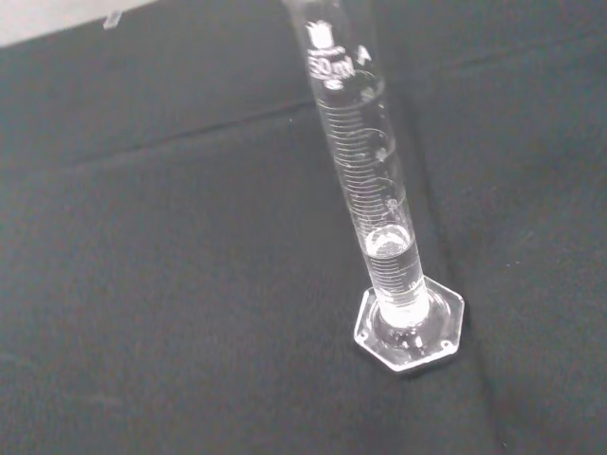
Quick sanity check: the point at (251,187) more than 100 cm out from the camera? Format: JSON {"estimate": false}
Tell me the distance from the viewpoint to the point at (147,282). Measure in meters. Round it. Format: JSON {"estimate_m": 0.41}
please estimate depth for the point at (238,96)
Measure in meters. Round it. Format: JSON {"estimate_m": 0.55}
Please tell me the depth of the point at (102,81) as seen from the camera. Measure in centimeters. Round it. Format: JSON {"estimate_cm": 65}
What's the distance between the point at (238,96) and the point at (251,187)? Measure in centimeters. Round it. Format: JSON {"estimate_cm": 14}
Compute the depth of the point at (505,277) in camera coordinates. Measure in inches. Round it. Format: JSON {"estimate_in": 13}
